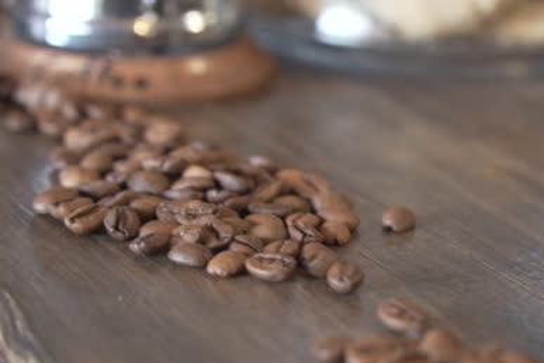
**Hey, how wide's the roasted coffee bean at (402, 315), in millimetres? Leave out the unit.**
7

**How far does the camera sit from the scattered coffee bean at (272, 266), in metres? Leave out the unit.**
0.357

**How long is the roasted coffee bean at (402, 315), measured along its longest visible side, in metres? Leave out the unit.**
0.011

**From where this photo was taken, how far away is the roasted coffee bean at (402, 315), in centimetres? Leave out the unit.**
33.9

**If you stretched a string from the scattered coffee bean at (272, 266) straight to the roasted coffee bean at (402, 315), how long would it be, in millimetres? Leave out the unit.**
36

